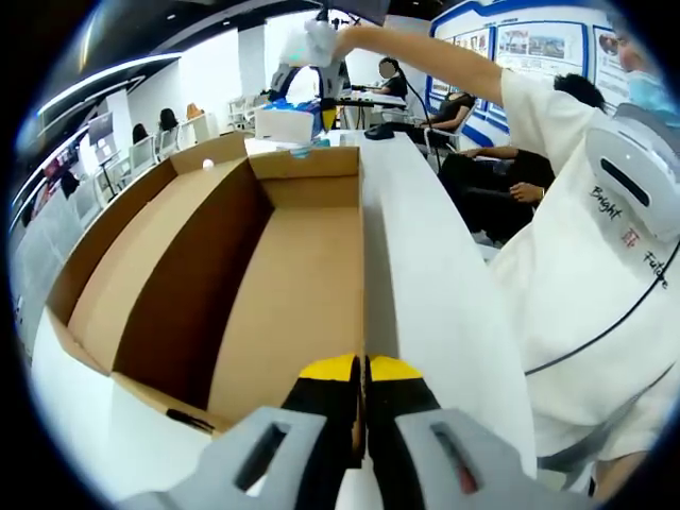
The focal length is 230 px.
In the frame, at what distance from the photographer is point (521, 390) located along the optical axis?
14.0 centimetres

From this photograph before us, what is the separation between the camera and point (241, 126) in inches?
132.97

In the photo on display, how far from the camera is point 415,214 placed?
323mm

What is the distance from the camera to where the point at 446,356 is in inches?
6.87

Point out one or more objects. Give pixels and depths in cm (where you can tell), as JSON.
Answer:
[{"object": "white shirt", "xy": [595, 276]}, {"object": "white table", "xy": [425, 276], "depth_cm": 23.9}, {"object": "brown cardboard shoe box", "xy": [287, 276], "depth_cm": 21.7}]

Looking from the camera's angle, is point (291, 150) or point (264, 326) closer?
point (264, 326)

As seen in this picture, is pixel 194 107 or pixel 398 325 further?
pixel 194 107

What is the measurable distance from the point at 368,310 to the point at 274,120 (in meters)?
0.29

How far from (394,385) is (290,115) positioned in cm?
33.4

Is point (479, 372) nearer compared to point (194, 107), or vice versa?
point (479, 372)

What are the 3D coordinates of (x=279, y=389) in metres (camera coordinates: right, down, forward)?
(-0.057, 0.098, 0.141)

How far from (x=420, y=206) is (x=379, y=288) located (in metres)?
0.18

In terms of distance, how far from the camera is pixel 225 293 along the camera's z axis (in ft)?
0.64

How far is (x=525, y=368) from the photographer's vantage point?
157 mm

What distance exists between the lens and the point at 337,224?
0.913 ft

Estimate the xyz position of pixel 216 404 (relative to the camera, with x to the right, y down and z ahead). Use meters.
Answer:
(-0.110, 0.115, 0.123)

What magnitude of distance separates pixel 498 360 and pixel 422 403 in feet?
0.51

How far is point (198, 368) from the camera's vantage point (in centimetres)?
13.8
